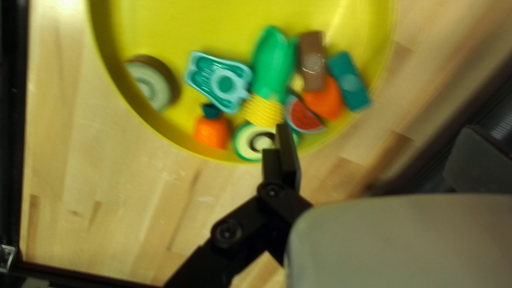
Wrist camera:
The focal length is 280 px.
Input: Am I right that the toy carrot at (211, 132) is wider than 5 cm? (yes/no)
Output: no
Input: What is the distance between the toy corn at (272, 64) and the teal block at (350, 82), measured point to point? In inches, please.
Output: 2.9
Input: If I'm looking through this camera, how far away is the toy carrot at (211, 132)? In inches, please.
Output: 10.6
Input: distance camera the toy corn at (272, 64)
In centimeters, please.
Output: 24.0
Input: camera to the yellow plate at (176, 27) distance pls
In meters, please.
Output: 0.248
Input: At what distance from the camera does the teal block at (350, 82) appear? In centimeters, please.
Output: 25.6
